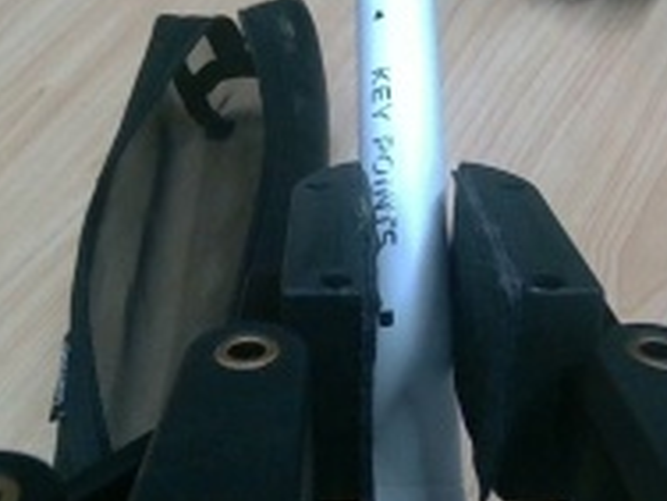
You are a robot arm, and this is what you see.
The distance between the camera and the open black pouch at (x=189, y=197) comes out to 12.8 inches.
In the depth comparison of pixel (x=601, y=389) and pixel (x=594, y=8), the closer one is pixel (x=601, y=389).
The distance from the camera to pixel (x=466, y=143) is 12.7 inches.
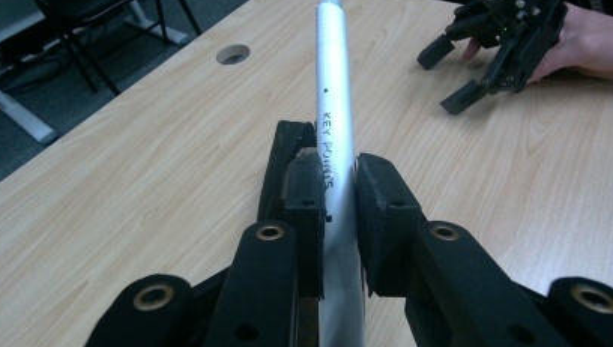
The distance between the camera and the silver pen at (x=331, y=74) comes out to 4.8 inches.
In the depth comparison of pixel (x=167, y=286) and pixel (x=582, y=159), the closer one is pixel (x=167, y=286).
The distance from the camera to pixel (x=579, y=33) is 12.0 inches.
